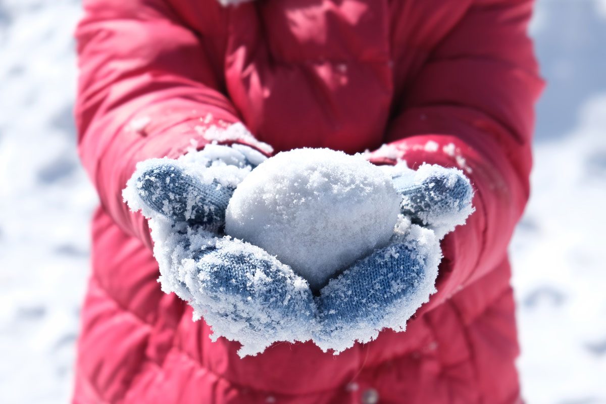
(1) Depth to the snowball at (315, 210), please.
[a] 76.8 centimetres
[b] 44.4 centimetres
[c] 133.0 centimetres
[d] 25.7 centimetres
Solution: [b] 44.4 centimetres
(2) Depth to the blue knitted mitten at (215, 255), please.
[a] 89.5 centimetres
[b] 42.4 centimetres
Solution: [b] 42.4 centimetres
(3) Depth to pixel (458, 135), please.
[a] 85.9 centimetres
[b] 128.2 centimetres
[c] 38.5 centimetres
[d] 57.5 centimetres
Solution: [d] 57.5 centimetres
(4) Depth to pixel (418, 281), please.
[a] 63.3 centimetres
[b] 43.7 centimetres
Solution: [b] 43.7 centimetres
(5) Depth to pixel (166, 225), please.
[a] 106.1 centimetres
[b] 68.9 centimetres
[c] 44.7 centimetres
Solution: [c] 44.7 centimetres
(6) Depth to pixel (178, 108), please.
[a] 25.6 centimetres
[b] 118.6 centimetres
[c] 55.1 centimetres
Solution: [c] 55.1 centimetres
